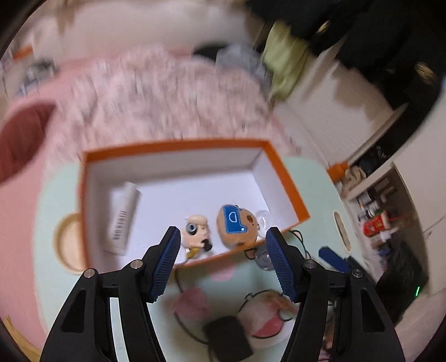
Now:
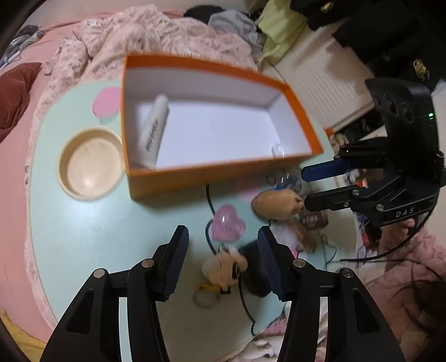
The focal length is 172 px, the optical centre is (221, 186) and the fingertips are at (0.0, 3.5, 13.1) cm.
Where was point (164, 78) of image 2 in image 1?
[131, 165]
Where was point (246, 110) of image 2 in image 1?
[228, 175]
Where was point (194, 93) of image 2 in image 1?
[166, 172]
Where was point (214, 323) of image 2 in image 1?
out of view
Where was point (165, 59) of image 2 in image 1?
[127, 149]
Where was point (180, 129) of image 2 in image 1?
[151, 214]
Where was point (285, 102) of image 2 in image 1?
[267, 160]
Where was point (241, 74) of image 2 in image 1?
[212, 144]
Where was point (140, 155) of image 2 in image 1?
[109, 243]
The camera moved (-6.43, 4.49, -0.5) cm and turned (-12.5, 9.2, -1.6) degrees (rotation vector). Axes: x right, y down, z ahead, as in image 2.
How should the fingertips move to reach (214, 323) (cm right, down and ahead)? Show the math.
Match in image 1: out of view, so can't triangulate
Depth by eye ≈ 13.7 cm
Right of the camera ≈ -0.8 cm
Down from the camera ≈ 14.4 cm
From the fingertips = (right, down, depth) − fingertips = (-0.8, 14.4, 13.7) − (0.0, 3.5, 13.1) = (-0.8, 10.9, 0.6) cm
Between the fingers? no
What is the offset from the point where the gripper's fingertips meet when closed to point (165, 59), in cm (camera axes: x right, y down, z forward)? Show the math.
Match in image 1: (127, 149)
Lens distortion: noticeable, but triangulation still works here
With the camera's turn undone = (127, 149) rotated by (12.5, -9.2, 1.6) degrees = (79, 96)
Shift in x = 79 − 165 = -86 px
Pixels from centre = 79 − 221 = -142 px
Depth = (focal length × move right − pixels from centre × move ahead) ÷ shift = (172 × (-6.43) − (-142) × (-0.5)) ÷ (-86) = (-1105.96 − 71) ÷ (-86) = -1176.96 ÷ (-86) = 13.7 cm
Right of the camera ≈ -6.0 cm
Down from the camera ≈ -13.4 cm
From the fingertips = (right, down, depth) − fingertips = (-6.0, -13.4, 13.7) − (0.0, 3.5, 13.1) = (-6.0, -16.9, 0.6) cm
Between the fingers? no
